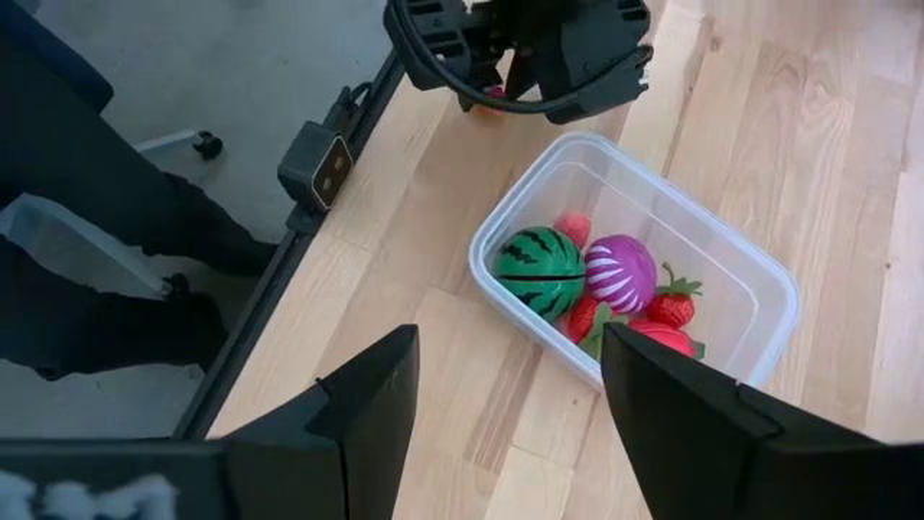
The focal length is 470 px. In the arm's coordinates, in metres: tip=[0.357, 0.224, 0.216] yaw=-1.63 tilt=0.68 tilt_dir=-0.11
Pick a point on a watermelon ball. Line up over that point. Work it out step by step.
Watermelon ball: pixel (537, 272)
Where the gripper would land: (466, 391)
Gap right in the image ≈ 0.040 m
Gap up in the image ≈ 0.065 m
Image right, in the arm's axes = (cos(yaw), sin(yaw)) = (cos(-1.63), sin(-1.63)) = (-0.059, -0.998)
Image up, in the arm's axes = (-sin(yaw), cos(yaw)) = (0.998, -0.059)
Move = gap right × image right + gap up × image up = 0.040 × (-0.059, -0.998) + 0.065 × (0.998, -0.059) = (0.063, -0.044) m
Target = tip + move = (0.357, 0.224) + (0.063, -0.044) = (0.420, 0.180) m
Length of the move = √(0.063² + (-0.044)²) = 0.077 m
Lined up to begin with (within 0.02 m)? 0.077 ≥ 0.02, so no
